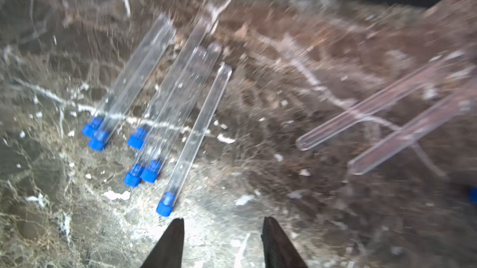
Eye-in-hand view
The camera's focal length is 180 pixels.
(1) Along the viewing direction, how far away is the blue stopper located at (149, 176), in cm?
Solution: 19.3
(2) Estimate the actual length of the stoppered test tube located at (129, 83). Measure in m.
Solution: 0.168
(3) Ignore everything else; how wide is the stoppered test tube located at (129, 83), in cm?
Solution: 3.4
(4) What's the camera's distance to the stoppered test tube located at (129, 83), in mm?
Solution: 224
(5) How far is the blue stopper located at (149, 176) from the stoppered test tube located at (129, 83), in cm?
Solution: 10.8
